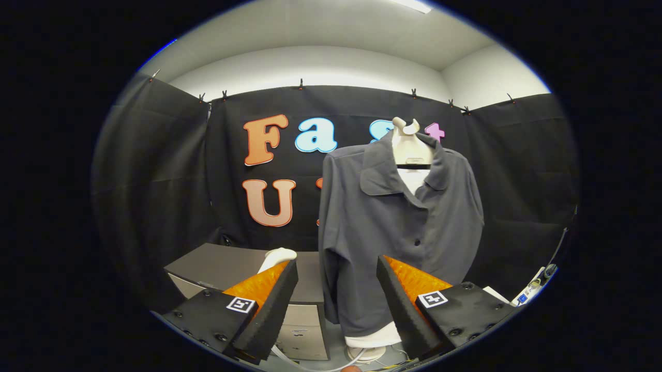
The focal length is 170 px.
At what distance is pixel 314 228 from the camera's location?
3.496ft

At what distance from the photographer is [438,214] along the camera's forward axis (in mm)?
382

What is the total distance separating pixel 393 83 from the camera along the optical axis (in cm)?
123.9

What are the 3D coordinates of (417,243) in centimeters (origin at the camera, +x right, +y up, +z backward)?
(20.6, -14.7, -37.5)

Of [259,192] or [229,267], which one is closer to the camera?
[229,267]

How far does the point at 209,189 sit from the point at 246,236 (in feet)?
1.60

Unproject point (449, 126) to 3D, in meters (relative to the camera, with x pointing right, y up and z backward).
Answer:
(0.961, 0.637, -1.079)

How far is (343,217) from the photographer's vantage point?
14.21 inches

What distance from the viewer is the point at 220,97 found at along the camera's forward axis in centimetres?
101.5

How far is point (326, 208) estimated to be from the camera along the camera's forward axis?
15.36 inches

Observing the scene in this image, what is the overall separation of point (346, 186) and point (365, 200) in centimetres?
5.6

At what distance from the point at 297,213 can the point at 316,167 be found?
0.36m

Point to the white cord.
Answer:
(279, 353)

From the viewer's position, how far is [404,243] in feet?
1.22

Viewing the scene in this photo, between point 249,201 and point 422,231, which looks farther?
point 249,201

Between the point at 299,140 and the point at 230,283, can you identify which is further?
the point at 299,140

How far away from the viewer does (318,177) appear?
3.419 feet

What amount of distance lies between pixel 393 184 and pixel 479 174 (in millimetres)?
1224
